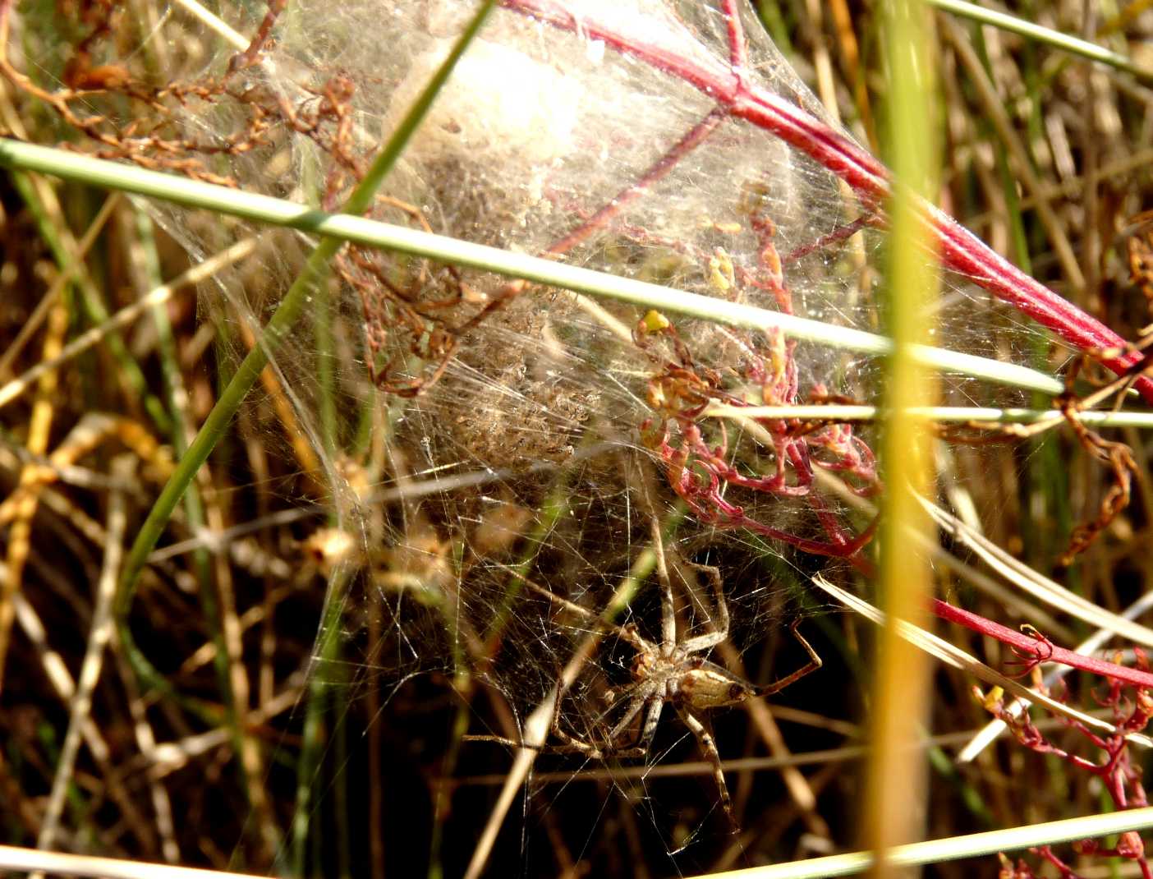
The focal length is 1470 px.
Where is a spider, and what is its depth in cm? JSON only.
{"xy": [672, 684], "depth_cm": 13.9}
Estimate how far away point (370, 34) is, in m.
0.13
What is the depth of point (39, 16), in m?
0.17
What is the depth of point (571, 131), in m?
0.13
